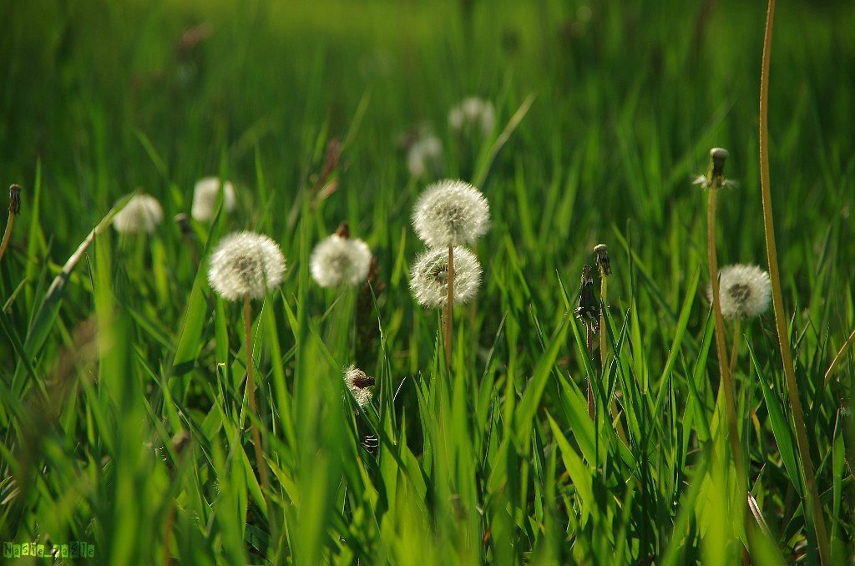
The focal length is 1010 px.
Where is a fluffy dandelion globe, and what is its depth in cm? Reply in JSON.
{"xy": [451, 214], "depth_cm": 59.1}
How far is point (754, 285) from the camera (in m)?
0.60
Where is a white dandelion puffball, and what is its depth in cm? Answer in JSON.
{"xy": [245, 266], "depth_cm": 57.6}
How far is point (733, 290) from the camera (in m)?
0.60
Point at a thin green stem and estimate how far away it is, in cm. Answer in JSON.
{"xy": [449, 310], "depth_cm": 54.4}
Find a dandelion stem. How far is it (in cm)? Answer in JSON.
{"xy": [720, 330], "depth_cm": 47.8}
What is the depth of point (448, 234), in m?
0.59
